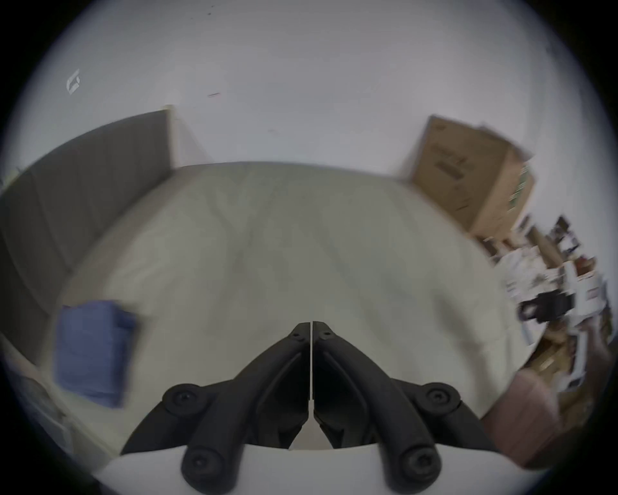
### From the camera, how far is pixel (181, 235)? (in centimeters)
38.0 centimeters

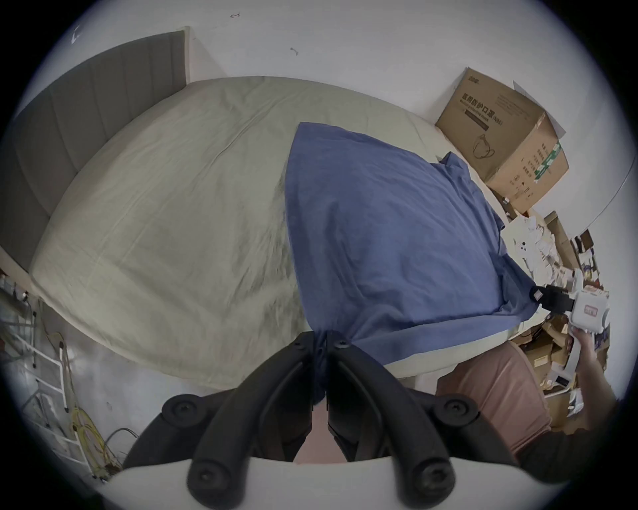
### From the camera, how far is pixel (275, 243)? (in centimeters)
22.0 centimeters

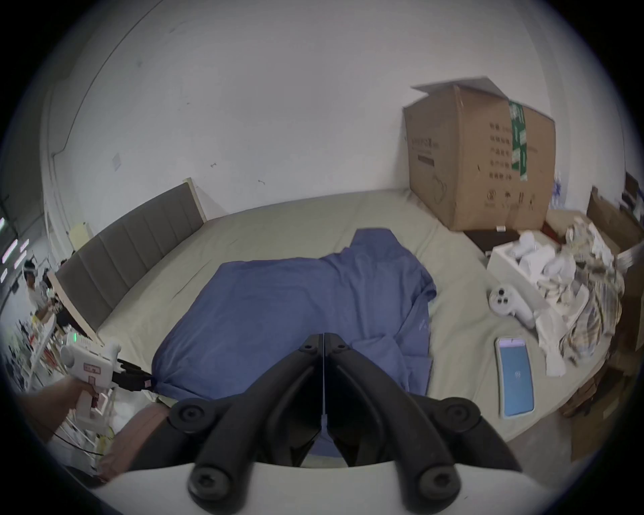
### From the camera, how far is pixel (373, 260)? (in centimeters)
48.9 centimeters

